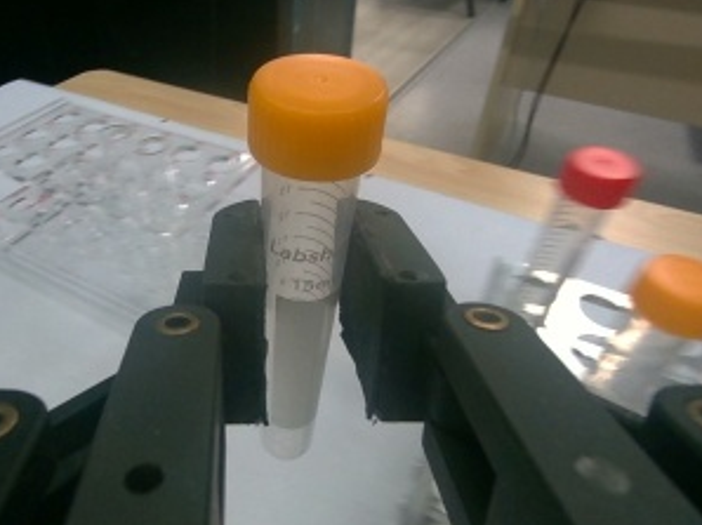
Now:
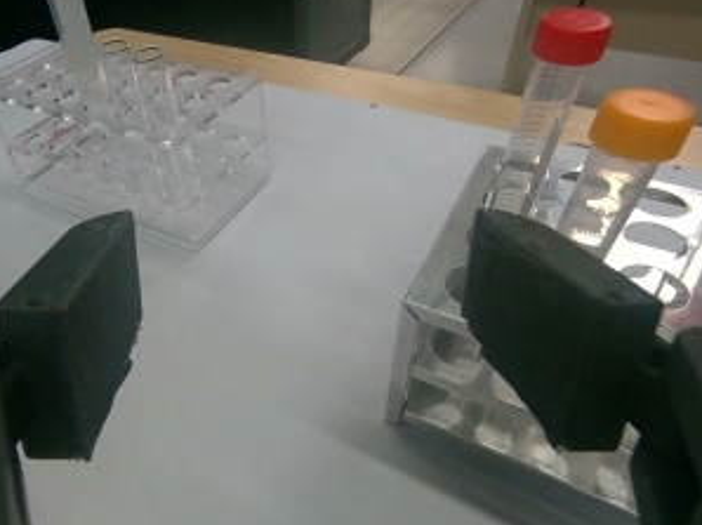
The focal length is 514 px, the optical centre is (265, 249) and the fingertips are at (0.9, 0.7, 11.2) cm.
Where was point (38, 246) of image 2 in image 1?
[20, 322]
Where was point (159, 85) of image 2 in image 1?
[157, 162]
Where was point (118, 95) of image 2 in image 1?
[114, 171]
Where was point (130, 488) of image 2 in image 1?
out of view
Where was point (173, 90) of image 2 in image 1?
[172, 169]
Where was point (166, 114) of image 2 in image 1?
[166, 199]
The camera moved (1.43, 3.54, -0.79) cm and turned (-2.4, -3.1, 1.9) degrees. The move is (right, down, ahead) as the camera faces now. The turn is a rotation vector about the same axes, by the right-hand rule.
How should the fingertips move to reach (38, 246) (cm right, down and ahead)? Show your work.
In image 1: (20, 322)
Lens distortion: small
Corrected for the turn = (20, 322) rotated by (2.4, 3.1, -1.9) degrees = (57, 306)
Shift in y = 306 - 246 = 60 px
Pixels from centre = 306 - 249 = 57 px
Depth = (focal length * move down - pixels from centre * move ahead) / shift = (514 * 3.54 - 57 * (-0.79)) / 60 = (1819.56 - (-45.03)) / 60 = 1864.59 / 60 = 31.1 cm
Right of the camera = (x - centre x) * depth / focal length = (38 - 265) * 31.1 / 514 = -13.7 cm
Down from the camera = (y - centre y) * depth / focal length = (246 - 249) * 31.1 / 514 = -0.2 cm
Offset = (right, down, depth) - fingertips = (-13.7, -0.2, 31.1) - (0.9, 0.7, 11.2) = (-14.6, -0.9, 19.9) cm
Between the fingers? no
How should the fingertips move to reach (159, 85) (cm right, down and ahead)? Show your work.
In image 1: (157, 162)
Lens distortion: small
Corrected for the turn = (157, 162) rotated by (2.4, 3.1, -1.9) degrees = (182, 144)
Shift in y = 144 - 85 = 59 px
Pixels from centre = 144 - 249 = -105 px
Depth = (focal length * move down - pixels from centre * move ahead) / shift = (514 * 3.54 - (-105) * (-0.79)) / 59 = (1819.56 - 82.95) / 59 = 1736.61 / 59 = 29.4 cm
Right of the camera = (x - centre x) * depth / focal length = (159 - 265) * 29.4 / 514 = -6.1 cm
Down from the camera = (y - centre y) * depth / focal length = (85 - 249) * 29.4 / 514 = -9.4 cm
Offset = (right, down, depth) - fingertips = (-6.1, -9.4, 29.4) - (0.9, 0.7, 11.2) = (-7.0, -10.1, 18.2) cm
Between the fingers? no
